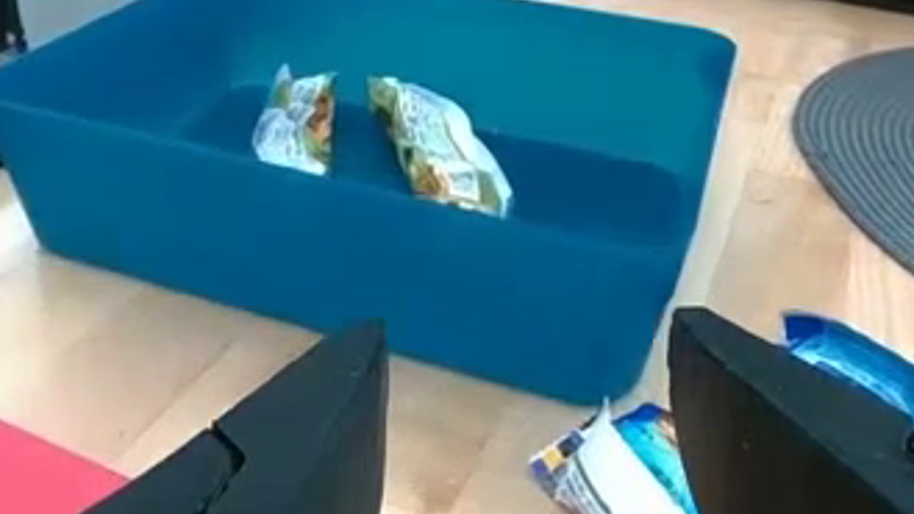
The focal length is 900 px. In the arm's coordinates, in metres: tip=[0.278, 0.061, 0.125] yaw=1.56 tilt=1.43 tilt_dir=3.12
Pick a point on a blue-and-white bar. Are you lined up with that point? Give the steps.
Blue-and-white bar: pixel (637, 504)
Going straight down, the gripper lands: below the image
Offset right in the image ≈ 0.047 m
Offset up in the image ≈ 0.076 m
Image right, in the arm's axes = (cos(yaw), sin(yaw)) = (cos(1.56), sin(1.56)) = (0.011, 1.000)
Image up, in the arm's axes = (-sin(yaw), cos(yaw)) = (-1.000, 0.011)
Move = offset right × image right + offset up × image up = 0.047 × (0.011, 1.000) + 0.076 × (-1.000, 0.011) = (-0.075, 0.048) m
Goal = tip + move = (0.278, 0.061) + (-0.075, 0.048) = (0.203, 0.109) m
Length of the move = √((-0.075)² + 0.048²) = 0.089 m
Lined up (within 0.02 m)? 0.089 ≥ 0.02, so no
